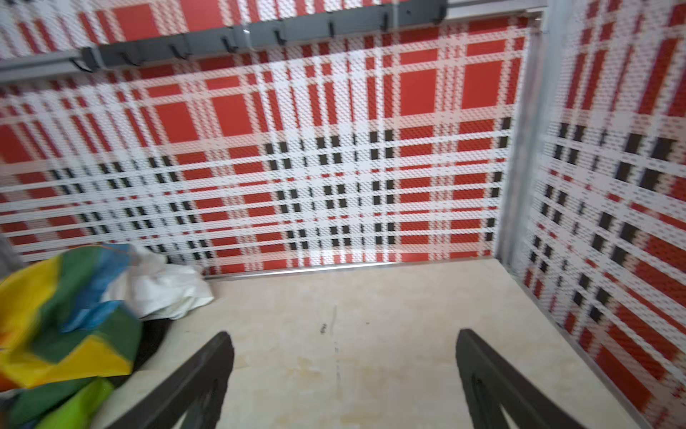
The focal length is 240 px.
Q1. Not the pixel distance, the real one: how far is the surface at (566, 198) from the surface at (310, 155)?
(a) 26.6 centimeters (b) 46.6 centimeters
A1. b

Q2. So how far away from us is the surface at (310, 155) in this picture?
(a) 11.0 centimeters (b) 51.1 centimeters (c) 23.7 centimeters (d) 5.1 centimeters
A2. b

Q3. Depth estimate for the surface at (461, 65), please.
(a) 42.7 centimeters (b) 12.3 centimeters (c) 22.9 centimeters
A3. a

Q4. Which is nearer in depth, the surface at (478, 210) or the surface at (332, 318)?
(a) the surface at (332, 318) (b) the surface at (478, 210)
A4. a

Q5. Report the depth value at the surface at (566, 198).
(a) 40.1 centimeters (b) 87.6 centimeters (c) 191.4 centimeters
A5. a

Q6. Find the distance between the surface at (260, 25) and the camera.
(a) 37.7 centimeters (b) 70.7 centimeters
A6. a

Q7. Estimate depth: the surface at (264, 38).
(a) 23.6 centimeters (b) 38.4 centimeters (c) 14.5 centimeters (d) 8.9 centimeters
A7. b

